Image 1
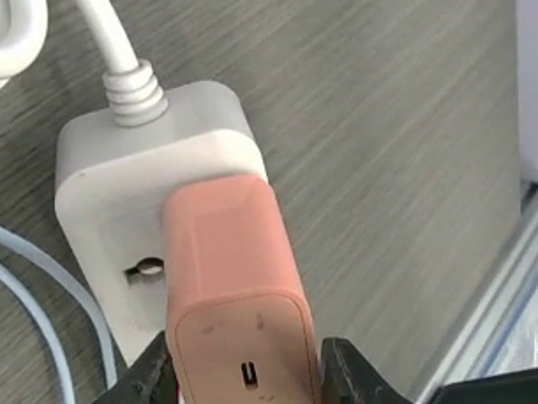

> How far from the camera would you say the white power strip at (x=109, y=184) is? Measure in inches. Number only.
6.1
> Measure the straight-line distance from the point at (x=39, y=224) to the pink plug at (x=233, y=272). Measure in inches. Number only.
3.1
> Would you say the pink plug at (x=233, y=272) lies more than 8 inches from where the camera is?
no
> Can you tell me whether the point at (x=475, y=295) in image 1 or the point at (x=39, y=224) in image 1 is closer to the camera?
point at (x=39, y=224) in image 1
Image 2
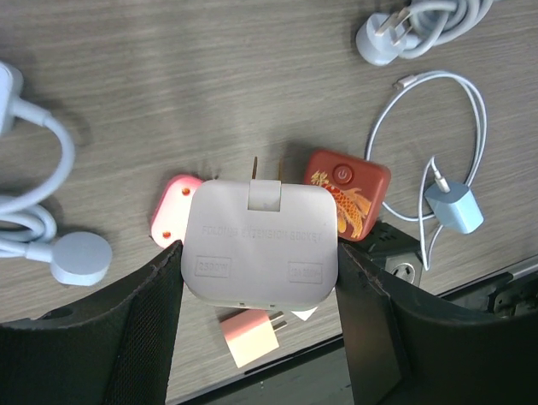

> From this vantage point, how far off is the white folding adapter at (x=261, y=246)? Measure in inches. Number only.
5.3
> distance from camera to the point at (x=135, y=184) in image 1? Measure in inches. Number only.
6.1
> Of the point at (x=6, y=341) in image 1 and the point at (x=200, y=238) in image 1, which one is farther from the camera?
point at (x=6, y=341) in image 1
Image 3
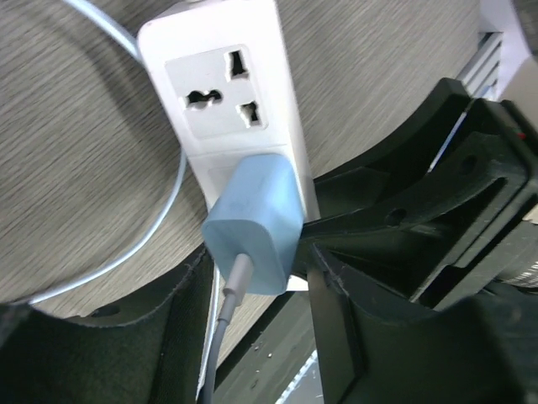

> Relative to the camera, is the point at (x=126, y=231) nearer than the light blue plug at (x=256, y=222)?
no
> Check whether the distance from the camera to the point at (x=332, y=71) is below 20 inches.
yes
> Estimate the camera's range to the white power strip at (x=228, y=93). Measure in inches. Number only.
4.9
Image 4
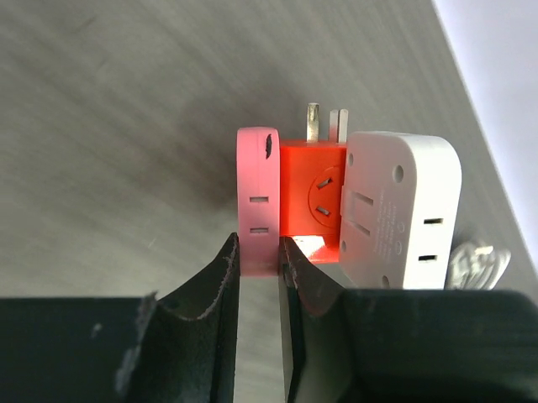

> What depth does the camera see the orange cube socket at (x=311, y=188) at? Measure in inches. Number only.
5.9
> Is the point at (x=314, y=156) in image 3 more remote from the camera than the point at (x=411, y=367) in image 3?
yes
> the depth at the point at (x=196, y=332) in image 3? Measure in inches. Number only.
3.7
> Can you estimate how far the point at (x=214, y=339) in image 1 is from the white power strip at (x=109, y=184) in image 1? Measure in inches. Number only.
1.9
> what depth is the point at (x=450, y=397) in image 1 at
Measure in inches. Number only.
8.5
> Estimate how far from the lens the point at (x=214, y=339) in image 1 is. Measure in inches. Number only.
4.9
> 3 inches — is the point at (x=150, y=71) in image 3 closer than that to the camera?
no
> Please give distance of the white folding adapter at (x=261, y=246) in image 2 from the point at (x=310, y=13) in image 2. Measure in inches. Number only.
8.0
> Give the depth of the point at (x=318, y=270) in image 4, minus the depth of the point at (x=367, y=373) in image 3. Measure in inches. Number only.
1.6
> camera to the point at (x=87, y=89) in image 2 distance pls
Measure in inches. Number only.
8.6
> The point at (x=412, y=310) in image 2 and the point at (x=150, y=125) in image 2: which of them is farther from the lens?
point at (x=150, y=125) in image 2
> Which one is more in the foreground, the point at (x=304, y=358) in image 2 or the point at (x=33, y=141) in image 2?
point at (x=33, y=141) in image 2
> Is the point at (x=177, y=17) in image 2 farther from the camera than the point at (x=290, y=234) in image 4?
yes
